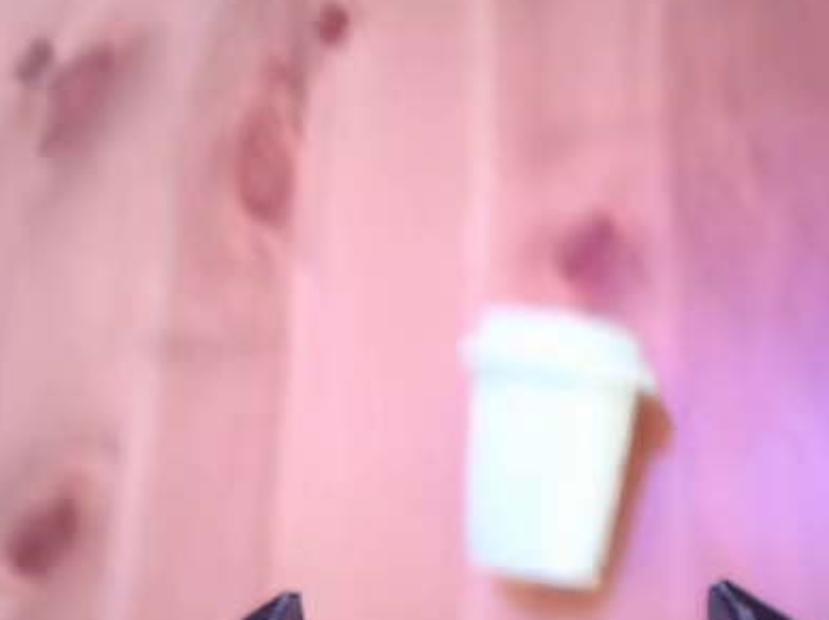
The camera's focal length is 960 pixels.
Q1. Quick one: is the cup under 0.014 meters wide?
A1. No

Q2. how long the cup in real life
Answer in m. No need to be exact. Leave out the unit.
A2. 0.06

